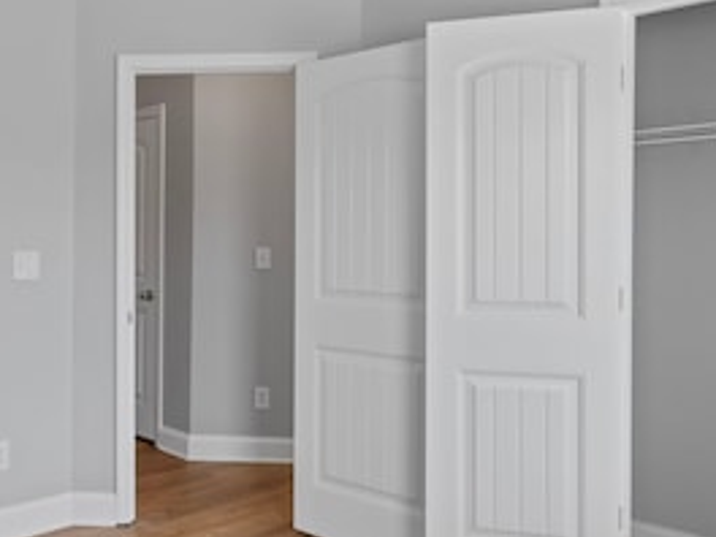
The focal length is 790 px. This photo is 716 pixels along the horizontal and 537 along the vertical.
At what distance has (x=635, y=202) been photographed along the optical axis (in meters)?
3.50

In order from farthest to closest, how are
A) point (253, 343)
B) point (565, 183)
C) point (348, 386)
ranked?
point (253, 343) > point (348, 386) > point (565, 183)

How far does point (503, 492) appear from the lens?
3023 mm

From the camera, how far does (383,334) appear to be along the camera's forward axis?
3.32 m

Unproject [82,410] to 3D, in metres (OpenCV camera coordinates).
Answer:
(-1.26, 0.66, 3.45)

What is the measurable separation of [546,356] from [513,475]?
1.44 feet

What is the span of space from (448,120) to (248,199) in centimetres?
188

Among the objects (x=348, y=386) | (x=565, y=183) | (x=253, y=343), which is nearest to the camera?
(x=565, y=183)

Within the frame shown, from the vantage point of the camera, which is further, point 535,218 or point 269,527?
point 269,527

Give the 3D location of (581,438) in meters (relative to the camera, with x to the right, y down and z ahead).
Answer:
(0.71, 0.57, 2.96)

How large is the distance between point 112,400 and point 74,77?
149cm

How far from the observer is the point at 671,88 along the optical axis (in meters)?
3.40

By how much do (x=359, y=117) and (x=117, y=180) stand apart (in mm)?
1096

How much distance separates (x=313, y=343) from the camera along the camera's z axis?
3.53m

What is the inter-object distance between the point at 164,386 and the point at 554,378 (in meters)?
2.60

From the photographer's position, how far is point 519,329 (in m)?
2.98

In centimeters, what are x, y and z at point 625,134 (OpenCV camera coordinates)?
(84, -45, 291)

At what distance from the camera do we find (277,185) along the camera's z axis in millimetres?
4657

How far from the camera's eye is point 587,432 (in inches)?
116

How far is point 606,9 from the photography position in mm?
2936

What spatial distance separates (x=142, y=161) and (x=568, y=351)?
9.82ft

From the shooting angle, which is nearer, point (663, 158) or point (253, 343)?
point (663, 158)
